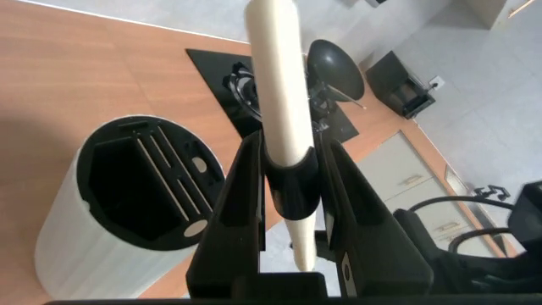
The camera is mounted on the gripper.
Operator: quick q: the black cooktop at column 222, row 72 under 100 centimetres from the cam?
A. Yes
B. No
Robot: A.
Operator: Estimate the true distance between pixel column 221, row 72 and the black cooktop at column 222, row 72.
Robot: 4 millimetres.
